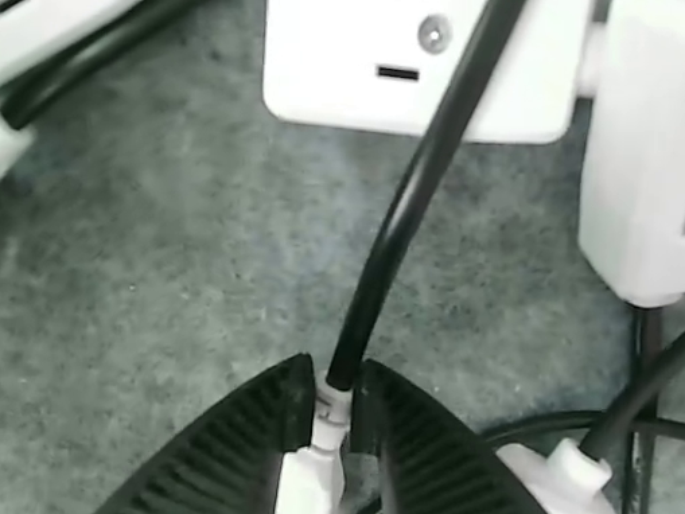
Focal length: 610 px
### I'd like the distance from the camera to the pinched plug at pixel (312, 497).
0.128m.

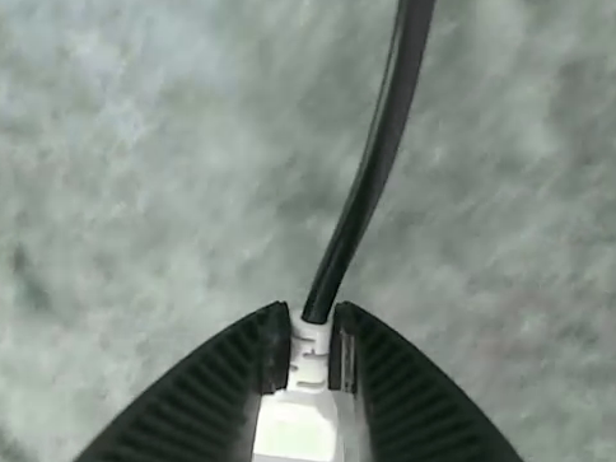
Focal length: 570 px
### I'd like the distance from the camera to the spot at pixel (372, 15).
0.109m.

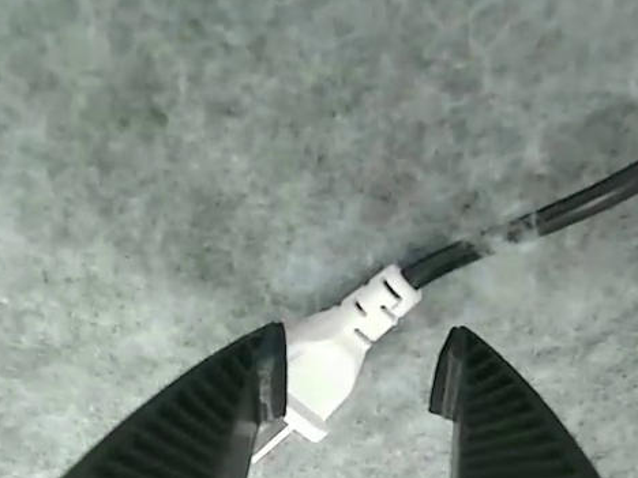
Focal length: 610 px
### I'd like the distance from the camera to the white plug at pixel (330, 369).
0.127m.

